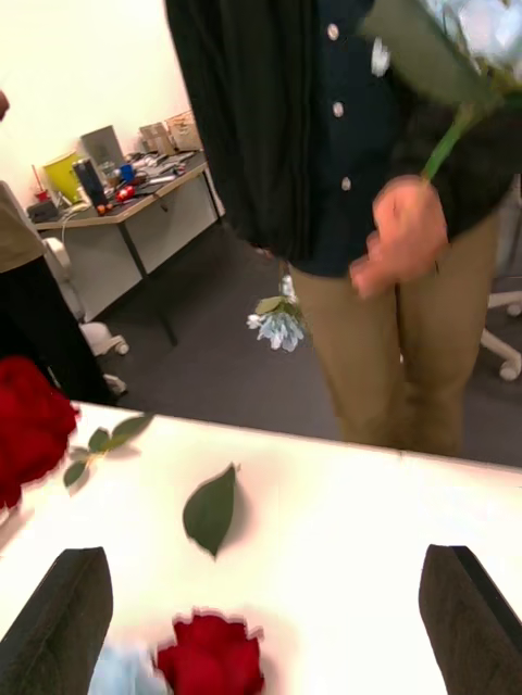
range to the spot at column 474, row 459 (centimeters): 125.5
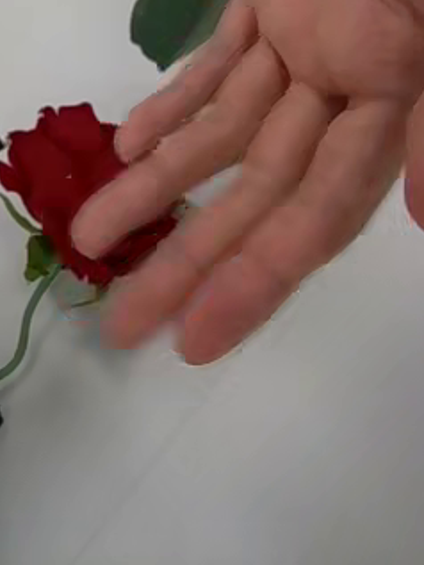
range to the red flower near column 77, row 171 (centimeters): 29.7
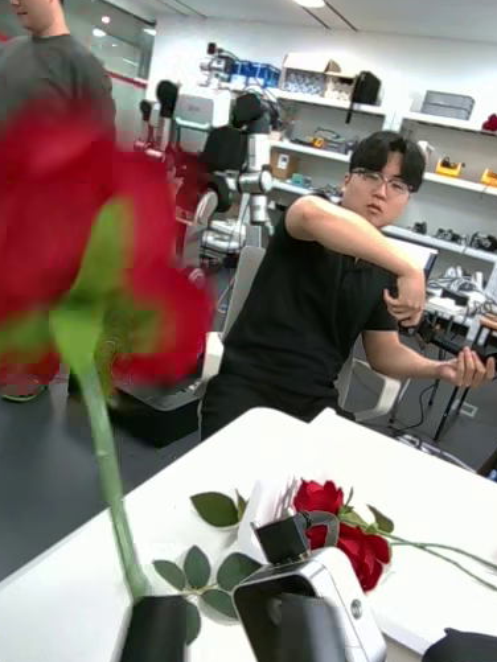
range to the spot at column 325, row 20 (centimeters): 534.5
